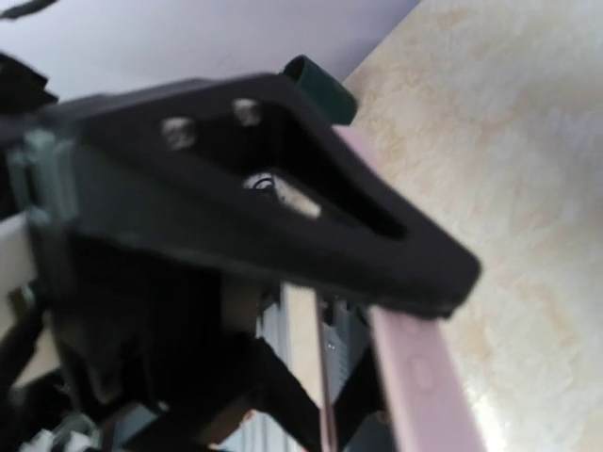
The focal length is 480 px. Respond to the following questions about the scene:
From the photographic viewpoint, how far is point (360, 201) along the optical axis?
0.329 ft

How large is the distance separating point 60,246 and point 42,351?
46 millimetres

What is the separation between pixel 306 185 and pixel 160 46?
23.42 inches

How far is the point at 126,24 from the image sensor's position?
0.597 m

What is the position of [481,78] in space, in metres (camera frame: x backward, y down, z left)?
(-0.407, -0.133, -0.167)

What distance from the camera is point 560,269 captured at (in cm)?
27.1

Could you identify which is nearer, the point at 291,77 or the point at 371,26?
the point at 291,77

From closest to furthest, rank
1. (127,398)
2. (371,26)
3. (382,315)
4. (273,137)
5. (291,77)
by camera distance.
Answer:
(382,315) → (273,137) → (127,398) → (291,77) → (371,26)

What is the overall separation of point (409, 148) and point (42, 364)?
388mm

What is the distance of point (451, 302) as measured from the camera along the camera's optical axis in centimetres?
8.1

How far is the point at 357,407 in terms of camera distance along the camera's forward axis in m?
0.125

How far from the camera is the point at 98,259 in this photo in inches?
4.09

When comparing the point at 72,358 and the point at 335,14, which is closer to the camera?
the point at 72,358

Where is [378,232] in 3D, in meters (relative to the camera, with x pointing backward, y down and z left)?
(-0.098, 0.001, -0.017)

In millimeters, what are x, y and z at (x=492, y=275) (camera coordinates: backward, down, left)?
(-310, 33, -132)

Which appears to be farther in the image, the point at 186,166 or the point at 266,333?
the point at 266,333

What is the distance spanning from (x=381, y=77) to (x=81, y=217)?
519 millimetres

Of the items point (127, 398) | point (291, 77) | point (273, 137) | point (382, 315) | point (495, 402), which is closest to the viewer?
point (382, 315)

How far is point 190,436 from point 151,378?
0.067 ft

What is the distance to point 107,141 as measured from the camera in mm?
86

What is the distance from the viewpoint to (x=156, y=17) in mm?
594

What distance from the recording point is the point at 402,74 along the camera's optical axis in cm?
52.1

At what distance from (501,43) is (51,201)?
16.64 inches
